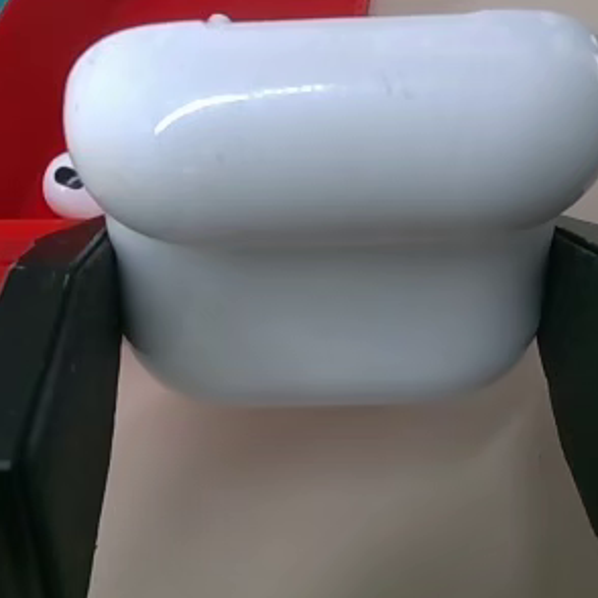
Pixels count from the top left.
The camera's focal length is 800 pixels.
Does the case measure less than 22 millimeters from side to side? -> no
